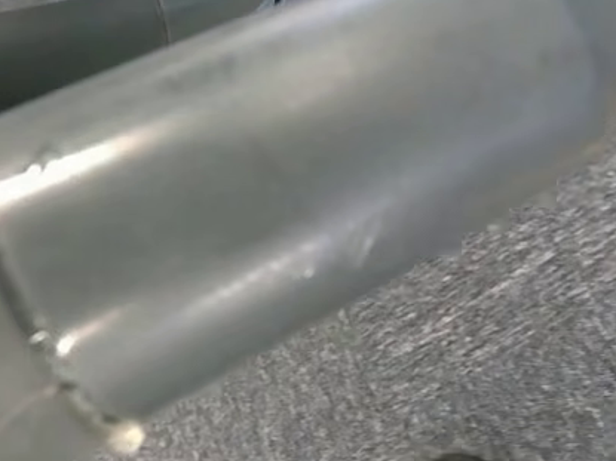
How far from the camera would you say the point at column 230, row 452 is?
about 80.4 centimeters
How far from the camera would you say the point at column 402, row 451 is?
about 68.2 centimeters
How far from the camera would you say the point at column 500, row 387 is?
about 63.1 centimeters
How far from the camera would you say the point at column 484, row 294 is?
about 64.5 centimeters
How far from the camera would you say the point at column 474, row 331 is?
about 64.9 centimeters
